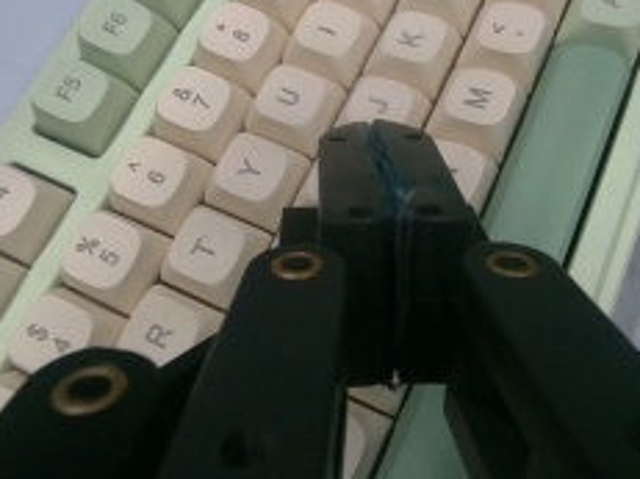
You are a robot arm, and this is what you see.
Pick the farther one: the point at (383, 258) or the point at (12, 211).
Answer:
the point at (12, 211)
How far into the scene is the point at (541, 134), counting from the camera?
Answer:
120 millimeters
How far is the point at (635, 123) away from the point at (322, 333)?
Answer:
95 millimeters
